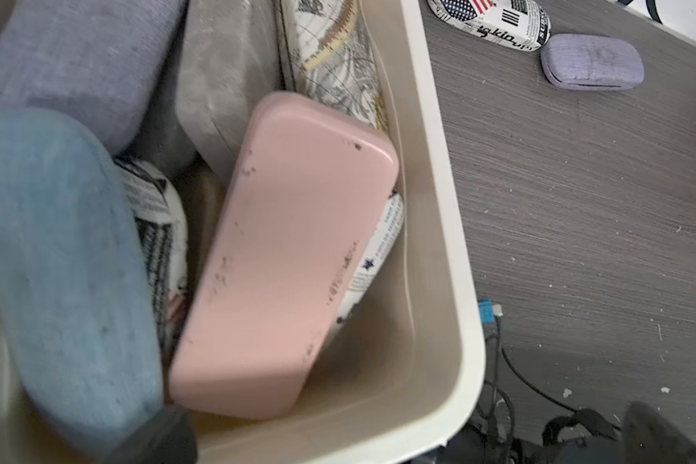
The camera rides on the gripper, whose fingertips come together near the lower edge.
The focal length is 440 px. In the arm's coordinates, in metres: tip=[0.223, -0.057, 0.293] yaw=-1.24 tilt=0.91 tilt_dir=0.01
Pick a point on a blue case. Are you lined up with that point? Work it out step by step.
Blue case: at (59, 268)
Spot straight below the gripper: (255, 388)
Error right in the image ≈ -0.088 m
Error up in the image ≈ 0.041 m
Image right, in the arm's axes = (cos(yaw), sin(yaw)) = (cos(-1.24), sin(-1.24)) = (0.325, -0.946)
Image up, in the arm's axes = (-sin(yaw), cos(yaw)) = (0.946, 0.325)
Move = error right * image right + error up * image up = -0.088 * (0.325, -0.946) + 0.041 * (0.946, 0.325) = (0.010, 0.097) m
New position = tip + move = (0.223, -0.057) + (0.010, 0.097) = (0.233, 0.040) m
Distance to move = sqrt(0.010^2 + 0.097^2) = 0.098 m
Lined up (within 0.02 m)? 0.098 >= 0.02, so no
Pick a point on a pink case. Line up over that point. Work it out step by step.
Pink case: at (285, 254)
Spot straight below the gripper: (255, 388)
Error right in the image ≈ -0.014 m (as if seen from straight overhead; perspective puts the point's pixel right of the landing spot)
Error up in the image ≈ 0.054 m
Image right, in the arm's axes = (cos(yaw), sin(yaw)) = (cos(-1.24), sin(-1.24)) = (0.325, -0.946)
Image up, in the arm's axes = (-sin(yaw), cos(yaw)) = (0.946, 0.325)
Move = error right * image right + error up * image up = -0.014 * (0.325, -0.946) + 0.054 * (0.946, 0.325) = (0.047, 0.031) m
New position = tip + move = (0.223, -0.057) + (0.047, 0.031) = (0.270, -0.026) m
Distance to move = sqrt(0.047^2 + 0.031^2) = 0.056 m
Lined up to begin with (within 0.02 m)? 0.056 >= 0.02, so no
